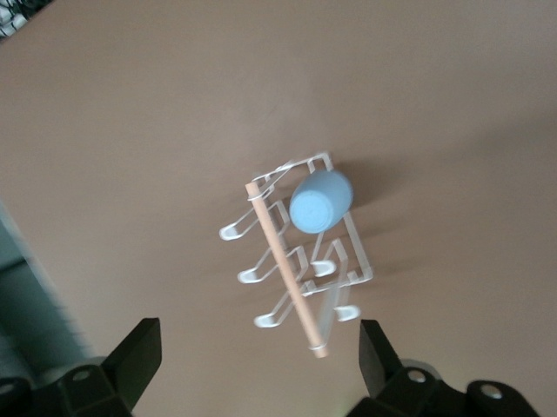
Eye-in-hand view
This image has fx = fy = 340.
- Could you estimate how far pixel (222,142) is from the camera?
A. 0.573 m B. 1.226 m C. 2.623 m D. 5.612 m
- A
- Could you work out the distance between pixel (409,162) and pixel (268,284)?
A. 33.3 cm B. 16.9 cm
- A
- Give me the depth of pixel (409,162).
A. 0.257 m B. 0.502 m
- B
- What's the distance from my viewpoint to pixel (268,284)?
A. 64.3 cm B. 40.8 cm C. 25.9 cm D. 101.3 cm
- A
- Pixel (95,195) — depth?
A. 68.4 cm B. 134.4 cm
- A
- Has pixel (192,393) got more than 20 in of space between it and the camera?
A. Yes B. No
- A
